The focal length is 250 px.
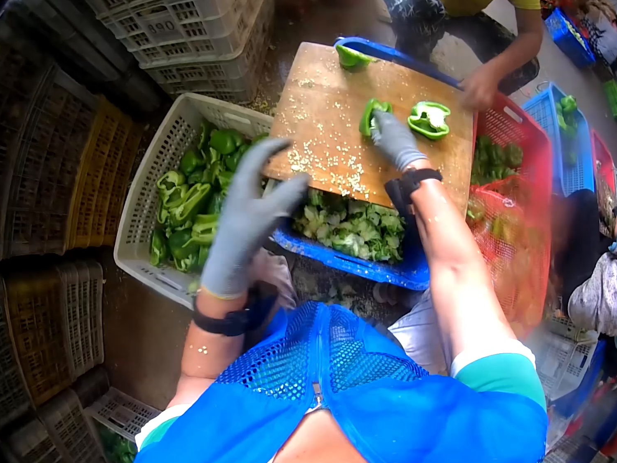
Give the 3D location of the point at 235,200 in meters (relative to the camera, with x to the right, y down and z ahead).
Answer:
(-0.071, -0.030, 0.241)

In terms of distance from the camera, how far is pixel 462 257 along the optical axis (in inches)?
10.95

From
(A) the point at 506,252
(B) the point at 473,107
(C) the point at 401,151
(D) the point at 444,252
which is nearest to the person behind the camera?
(D) the point at 444,252

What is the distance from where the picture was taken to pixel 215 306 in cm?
25.2

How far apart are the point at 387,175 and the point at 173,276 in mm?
585

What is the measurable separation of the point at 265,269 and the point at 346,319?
17.0 cm

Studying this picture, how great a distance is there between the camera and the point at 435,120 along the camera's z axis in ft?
1.504

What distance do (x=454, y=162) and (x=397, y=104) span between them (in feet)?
0.618

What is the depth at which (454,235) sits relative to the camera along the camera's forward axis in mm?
293

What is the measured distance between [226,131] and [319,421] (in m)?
0.670

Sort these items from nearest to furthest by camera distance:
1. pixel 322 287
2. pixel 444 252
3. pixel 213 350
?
pixel 213 350
pixel 444 252
pixel 322 287

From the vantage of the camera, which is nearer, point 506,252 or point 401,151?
point 401,151

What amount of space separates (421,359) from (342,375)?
23.9 centimetres

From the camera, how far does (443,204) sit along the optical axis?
0.314m

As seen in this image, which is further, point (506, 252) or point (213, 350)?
point (506, 252)

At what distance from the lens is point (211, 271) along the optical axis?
0.247 metres

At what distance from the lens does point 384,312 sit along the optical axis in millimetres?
802

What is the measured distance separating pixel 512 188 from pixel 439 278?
0.623 metres

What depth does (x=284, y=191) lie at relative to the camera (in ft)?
0.794

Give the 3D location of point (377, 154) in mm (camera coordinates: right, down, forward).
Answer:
(143, -162, 502)

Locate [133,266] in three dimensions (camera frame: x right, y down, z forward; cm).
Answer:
(-44.2, 9.2, 52.6)

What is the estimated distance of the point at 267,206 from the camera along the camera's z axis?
0.237 metres
